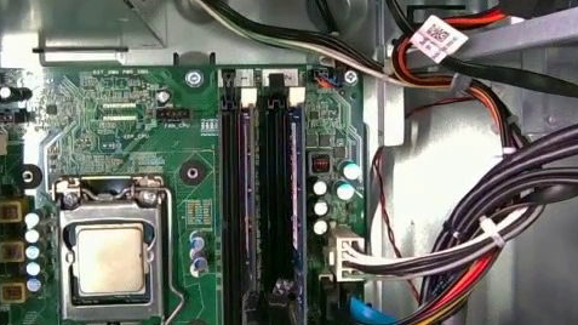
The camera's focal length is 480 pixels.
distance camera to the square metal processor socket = 22 cm.
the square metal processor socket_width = 3 cm.
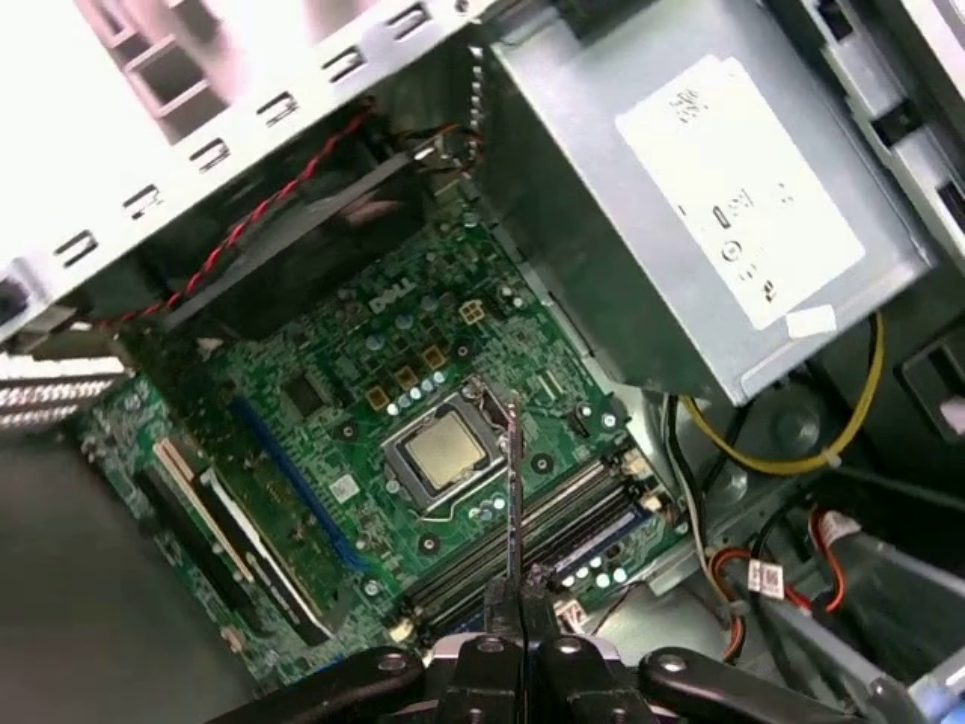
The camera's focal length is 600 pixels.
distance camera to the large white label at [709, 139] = 18 cm.
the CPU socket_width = 6 cm.
